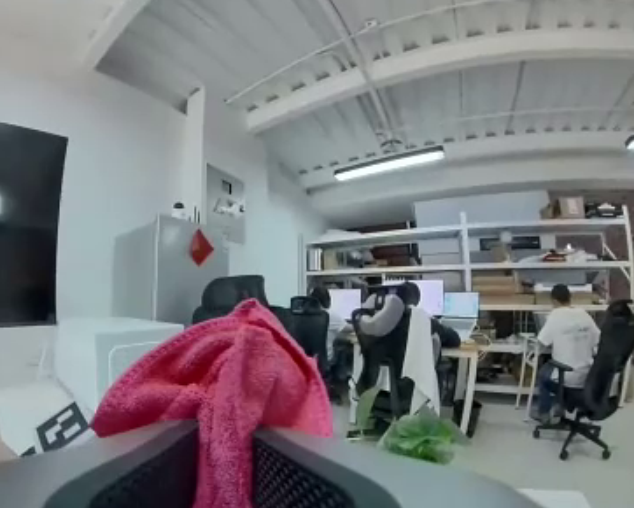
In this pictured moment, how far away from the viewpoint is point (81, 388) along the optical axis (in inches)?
18.44

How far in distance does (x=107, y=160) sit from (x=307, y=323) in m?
1.963

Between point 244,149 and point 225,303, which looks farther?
point 244,149

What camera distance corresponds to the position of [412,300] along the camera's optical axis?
1.641 meters

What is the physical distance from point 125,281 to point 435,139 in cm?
345.4

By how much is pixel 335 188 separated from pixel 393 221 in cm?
166.1

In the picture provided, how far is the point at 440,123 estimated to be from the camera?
9.210ft

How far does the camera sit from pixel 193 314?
1220 millimetres

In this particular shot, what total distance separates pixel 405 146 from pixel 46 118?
3497 mm

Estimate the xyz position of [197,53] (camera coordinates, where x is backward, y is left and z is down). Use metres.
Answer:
(-1.629, 0.765, -1.542)

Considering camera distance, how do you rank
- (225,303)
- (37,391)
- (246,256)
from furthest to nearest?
(246,256), (225,303), (37,391)

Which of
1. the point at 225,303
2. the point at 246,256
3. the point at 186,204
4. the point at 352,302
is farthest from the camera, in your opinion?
the point at 352,302

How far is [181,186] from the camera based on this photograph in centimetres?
187.4

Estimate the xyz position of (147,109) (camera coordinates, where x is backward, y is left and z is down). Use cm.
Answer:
(-165.3, 119.6, -117.5)

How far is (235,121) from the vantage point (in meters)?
2.270

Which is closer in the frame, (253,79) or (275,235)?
(253,79)

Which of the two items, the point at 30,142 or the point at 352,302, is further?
the point at 352,302

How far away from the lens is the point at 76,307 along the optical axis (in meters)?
1.053

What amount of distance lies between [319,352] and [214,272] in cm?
126.0

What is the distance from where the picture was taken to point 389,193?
376.2 centimetres

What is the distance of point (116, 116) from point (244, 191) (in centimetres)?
119.2

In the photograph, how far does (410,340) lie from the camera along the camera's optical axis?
1.499m

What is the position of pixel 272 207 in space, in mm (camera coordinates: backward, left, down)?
(-3030, 493, -540)
